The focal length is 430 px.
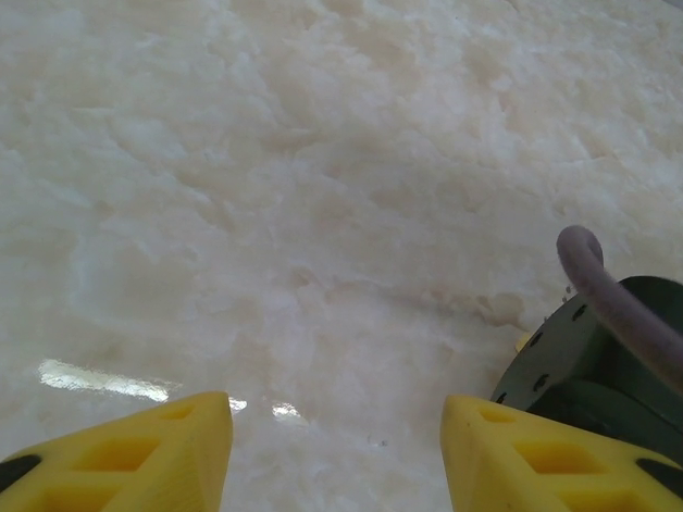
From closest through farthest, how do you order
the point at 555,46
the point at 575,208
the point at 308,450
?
the point at 308,450 < the point at 575,208 < the point at 555,46

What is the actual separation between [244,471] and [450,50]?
0.358 meters

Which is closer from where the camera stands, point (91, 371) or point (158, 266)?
point (91, 371)

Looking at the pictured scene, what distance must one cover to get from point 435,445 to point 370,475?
0.046m

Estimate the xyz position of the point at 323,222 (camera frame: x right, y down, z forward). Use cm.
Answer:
(-1.2, -2.2, 28.4)

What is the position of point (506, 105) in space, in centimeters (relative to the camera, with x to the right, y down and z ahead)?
(14.2, -12.9, 37.0)

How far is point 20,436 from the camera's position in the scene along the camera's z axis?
0.202 metres

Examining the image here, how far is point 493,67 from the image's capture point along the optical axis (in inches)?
14.94

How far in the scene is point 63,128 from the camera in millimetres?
251

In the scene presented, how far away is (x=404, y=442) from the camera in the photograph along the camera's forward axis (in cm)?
25.7

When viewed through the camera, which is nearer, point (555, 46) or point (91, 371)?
point (91, 371)

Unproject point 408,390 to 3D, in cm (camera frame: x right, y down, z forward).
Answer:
(4.2, 8.4, 26.7)

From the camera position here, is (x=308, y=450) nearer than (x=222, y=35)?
Yes

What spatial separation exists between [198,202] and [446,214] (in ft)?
0.569

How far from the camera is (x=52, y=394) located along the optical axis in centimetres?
21.1

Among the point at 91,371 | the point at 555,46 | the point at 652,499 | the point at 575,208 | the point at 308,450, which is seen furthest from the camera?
the point at 555,46

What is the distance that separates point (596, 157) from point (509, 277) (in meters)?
0.164

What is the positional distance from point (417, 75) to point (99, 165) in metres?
0.246

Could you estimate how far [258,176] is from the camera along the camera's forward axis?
0.917 ft

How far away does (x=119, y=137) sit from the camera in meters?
0.259

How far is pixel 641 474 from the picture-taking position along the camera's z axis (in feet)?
0.199

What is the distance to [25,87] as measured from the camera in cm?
25.1

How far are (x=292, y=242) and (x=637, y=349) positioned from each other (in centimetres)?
20.8
